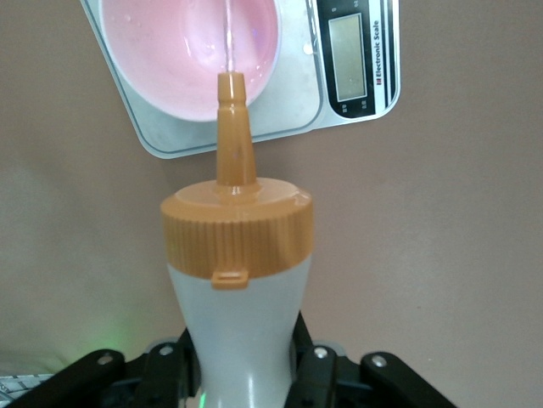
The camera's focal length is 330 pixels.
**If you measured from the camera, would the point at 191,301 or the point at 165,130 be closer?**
point at 191,301

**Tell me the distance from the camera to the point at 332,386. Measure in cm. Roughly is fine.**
9

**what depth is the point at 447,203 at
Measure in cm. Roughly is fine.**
30

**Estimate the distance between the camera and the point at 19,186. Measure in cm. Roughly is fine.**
33

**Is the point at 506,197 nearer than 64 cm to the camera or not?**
yes

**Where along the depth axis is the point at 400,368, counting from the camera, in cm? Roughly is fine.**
11

